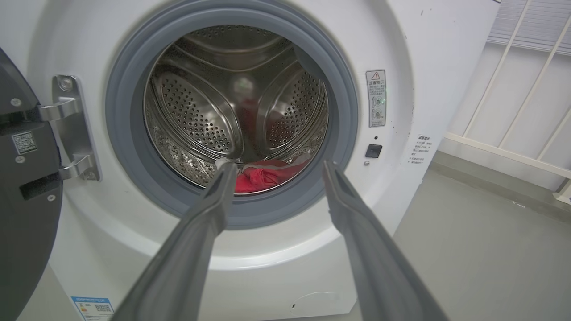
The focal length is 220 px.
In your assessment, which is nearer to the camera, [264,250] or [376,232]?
[376,232]

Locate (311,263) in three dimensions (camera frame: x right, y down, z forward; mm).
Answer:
(54, 212, 426)

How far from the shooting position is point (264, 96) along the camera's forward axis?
66.7 cm

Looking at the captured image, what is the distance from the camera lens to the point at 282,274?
432 millimetres

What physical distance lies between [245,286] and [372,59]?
459 millimetres

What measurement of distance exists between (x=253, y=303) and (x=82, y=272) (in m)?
0.32

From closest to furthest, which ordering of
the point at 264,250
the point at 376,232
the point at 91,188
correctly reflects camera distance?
the point at 376,232 < the point at 91,188 < the point at 264,250

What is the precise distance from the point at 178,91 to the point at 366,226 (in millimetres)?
696

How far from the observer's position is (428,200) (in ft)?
3.68

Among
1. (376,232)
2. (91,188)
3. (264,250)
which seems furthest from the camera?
(264,250)

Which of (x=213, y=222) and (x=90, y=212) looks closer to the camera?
(x=213, y=222)

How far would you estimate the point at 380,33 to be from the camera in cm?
26.4

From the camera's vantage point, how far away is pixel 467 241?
88.1cm

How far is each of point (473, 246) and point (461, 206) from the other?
311 mm

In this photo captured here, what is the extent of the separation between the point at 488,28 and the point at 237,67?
531 mm

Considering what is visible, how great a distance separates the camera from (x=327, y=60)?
0.27 metres

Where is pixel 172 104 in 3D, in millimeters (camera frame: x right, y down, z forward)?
(-336, -152, 656)

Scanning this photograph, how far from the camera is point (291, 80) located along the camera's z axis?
26.03 inches

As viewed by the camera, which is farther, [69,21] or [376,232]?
[69,21]

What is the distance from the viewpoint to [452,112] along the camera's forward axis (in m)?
0.31

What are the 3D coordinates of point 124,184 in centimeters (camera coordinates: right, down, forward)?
(-23.5, 4.3, 31.8)

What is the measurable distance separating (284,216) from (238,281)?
0.554 feet

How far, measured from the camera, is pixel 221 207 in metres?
0.09
